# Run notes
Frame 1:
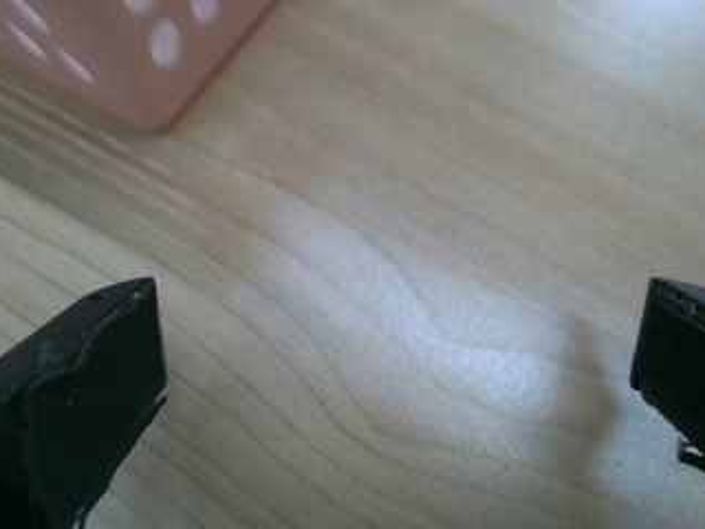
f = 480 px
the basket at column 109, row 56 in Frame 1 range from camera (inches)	3.8
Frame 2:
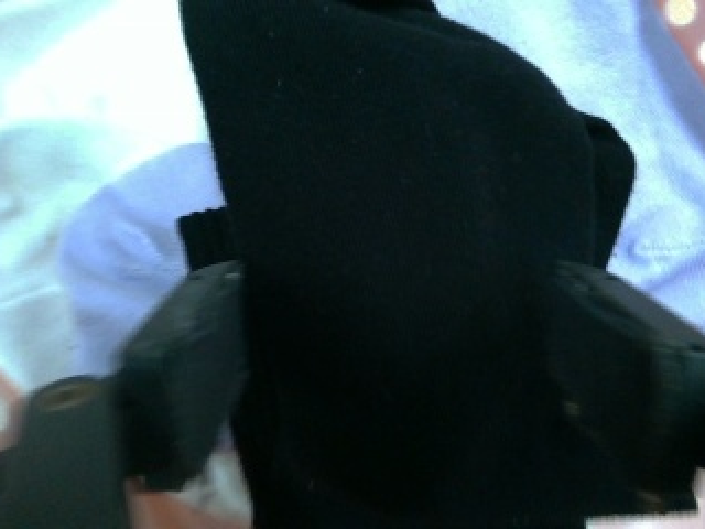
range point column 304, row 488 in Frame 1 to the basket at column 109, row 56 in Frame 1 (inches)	3.8
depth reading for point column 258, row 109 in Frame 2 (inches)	4.1
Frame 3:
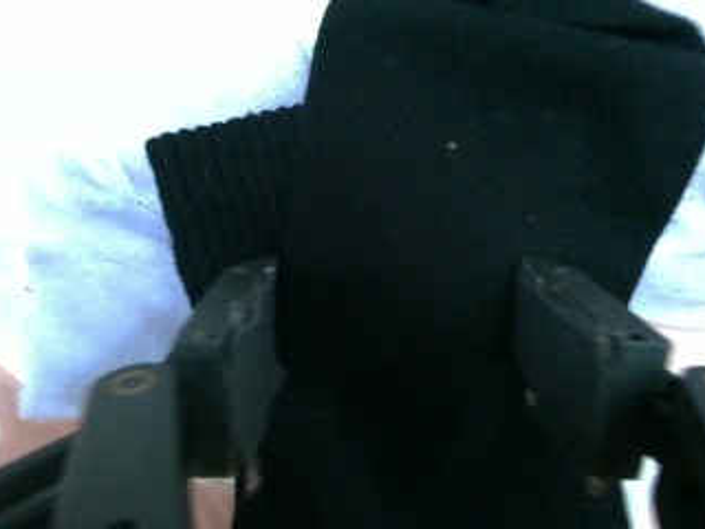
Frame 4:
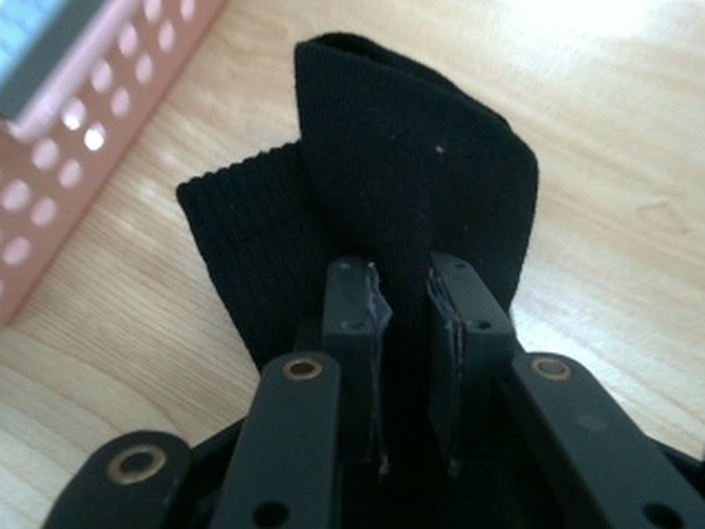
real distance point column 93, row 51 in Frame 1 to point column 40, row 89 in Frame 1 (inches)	2.0
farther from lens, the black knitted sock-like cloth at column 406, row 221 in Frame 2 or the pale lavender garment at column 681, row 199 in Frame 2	pale lavender garment
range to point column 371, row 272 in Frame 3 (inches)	3.4
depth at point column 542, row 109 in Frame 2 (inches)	4.3
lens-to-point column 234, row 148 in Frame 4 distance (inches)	7.4
